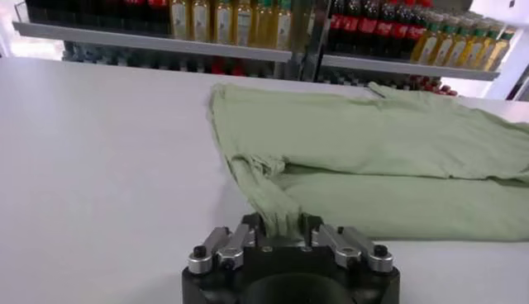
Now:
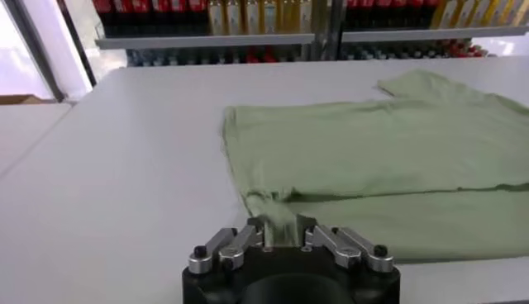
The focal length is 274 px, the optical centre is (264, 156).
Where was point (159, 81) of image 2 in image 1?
[72, 82]
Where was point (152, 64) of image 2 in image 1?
[94, 61]
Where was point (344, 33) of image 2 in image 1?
[324, 55]
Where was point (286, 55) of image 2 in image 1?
[257, 72]
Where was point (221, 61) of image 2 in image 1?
[183, 69]
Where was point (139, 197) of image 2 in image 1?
out of view
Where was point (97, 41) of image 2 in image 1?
[17, 25]
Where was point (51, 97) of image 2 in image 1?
out of view
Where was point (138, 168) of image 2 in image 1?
out of view
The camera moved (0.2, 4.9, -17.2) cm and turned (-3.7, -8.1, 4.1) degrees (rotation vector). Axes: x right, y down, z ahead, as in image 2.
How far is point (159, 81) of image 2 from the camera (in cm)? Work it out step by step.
In image 1: (72, 82)
Lens distortion: small
Without the rotation = (72, 82) rotated by (3.7, 8.1, -4.1) degrees = (117, 82)
Parallax in x = 117 - 159 = -42 px
Pixels from centre = 117 - 264 = -147 px
Depth = (focal length * move right - pixels from centre * move ahead) / parallax = (274 * 0.2 - (-147) * (-17.2)) / (-42) = (54.8 - 2528.4) / (-42) = -2473.6 / (-42) = 58.9 cm
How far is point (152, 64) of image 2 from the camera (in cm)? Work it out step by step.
In image 1: (94, 61)
Lens distortion: small
Without the rotation = (94, 61) rotated by (3.7, 8.1, -4.1) degrees = (134, 59)
Parallax in x = 134 - 152 = -18 px
Pixels from centre = 134 - 264 = -130 px
Depth = (focal length * move right - pixels from centre * move ahead) / parallax = (274 * 0.2 - (-130) * (-17.2)) / (-18) = (54.8 - 2236) / (-18) = -2181.2 / (-18) = 121.2 cm
